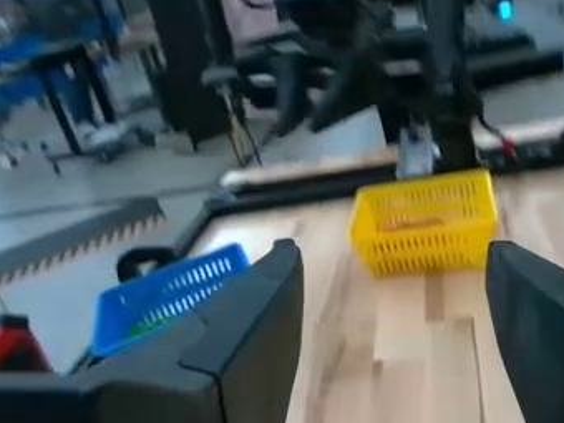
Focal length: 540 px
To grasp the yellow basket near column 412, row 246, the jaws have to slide right.
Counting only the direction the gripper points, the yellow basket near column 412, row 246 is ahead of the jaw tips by 384 mm.
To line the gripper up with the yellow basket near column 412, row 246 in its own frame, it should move 52 mm to the right and 201 mm down.
